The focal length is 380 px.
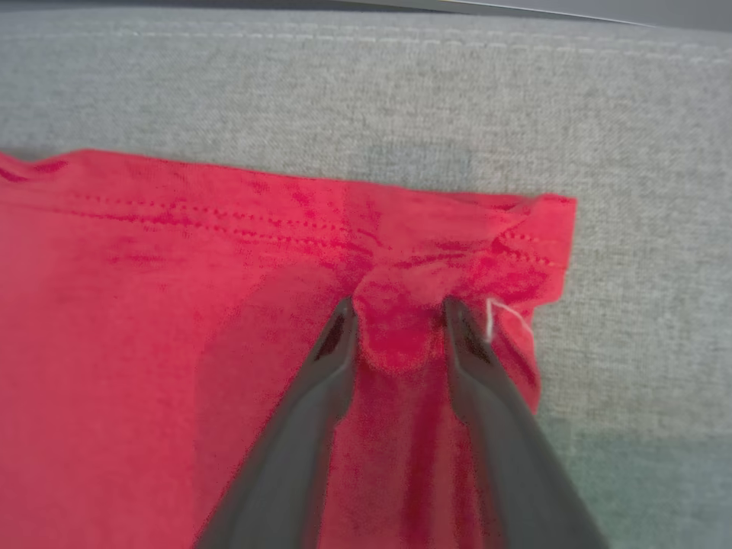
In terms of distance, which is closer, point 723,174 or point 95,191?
point 723,174

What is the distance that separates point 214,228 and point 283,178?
29 millimetres

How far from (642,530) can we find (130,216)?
0.568ft

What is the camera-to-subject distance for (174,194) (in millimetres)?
129

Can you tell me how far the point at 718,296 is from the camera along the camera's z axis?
9.3cm

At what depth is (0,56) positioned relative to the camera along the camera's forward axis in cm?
16.3

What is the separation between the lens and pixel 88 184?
0.128 m

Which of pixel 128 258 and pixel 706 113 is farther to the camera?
pixel 128 258

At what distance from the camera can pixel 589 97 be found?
114mm

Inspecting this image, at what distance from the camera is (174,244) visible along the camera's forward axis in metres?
0.129

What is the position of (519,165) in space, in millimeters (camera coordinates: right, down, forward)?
(47, -33, 112)

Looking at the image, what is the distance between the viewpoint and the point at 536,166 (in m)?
0.111

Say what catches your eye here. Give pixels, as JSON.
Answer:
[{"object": "loose white thread", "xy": [489, 319]}]

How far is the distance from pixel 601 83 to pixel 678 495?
12.0cm

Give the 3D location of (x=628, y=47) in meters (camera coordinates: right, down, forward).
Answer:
(0.086, -0.075, 0.115)

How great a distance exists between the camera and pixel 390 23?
0.424 ft

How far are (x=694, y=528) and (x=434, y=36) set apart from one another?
161mm
